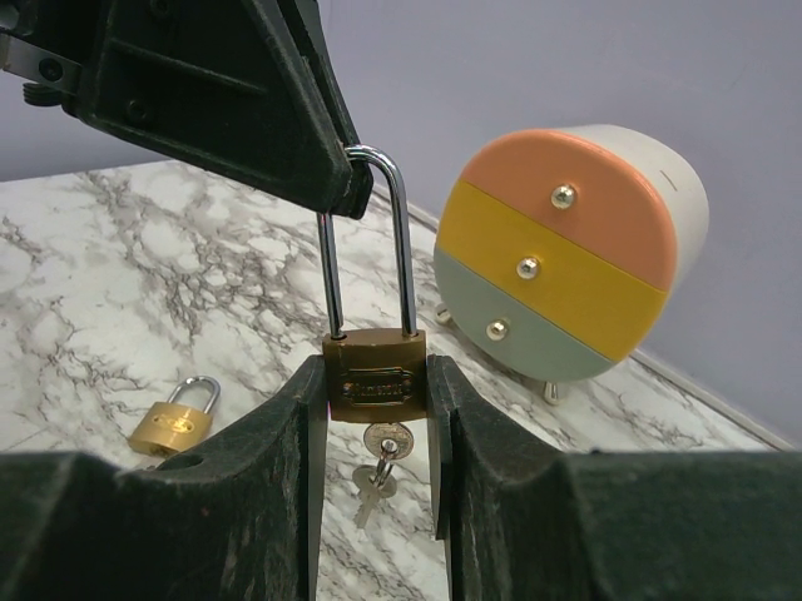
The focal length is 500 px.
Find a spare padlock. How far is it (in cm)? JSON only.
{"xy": [176, 422], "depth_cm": 37.7}
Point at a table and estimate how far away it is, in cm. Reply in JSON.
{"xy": [152, 276], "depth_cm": 52.8}
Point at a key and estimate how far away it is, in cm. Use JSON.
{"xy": [386, 440], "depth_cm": 15.0}
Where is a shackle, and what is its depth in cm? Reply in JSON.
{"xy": [404, 249], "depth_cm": 14.1}
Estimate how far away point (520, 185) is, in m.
0.449
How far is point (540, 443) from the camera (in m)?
0.081
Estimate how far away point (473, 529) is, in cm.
7.6
